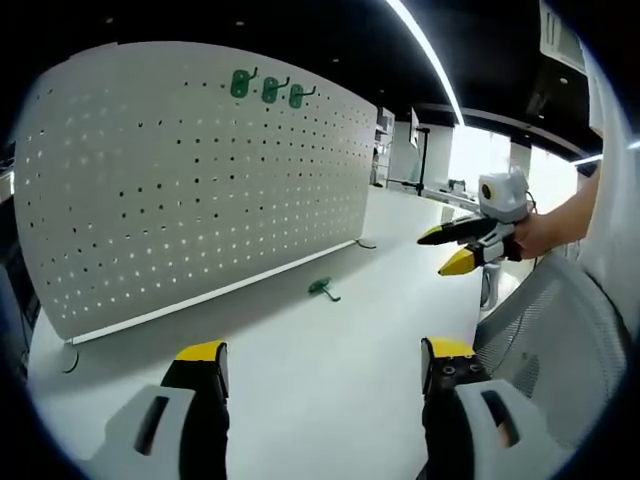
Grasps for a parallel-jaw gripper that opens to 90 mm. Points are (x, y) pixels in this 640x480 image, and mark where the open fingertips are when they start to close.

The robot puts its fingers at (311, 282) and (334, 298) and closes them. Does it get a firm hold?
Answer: Yes

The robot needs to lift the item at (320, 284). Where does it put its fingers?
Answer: [[300, 283], [342, 294]]

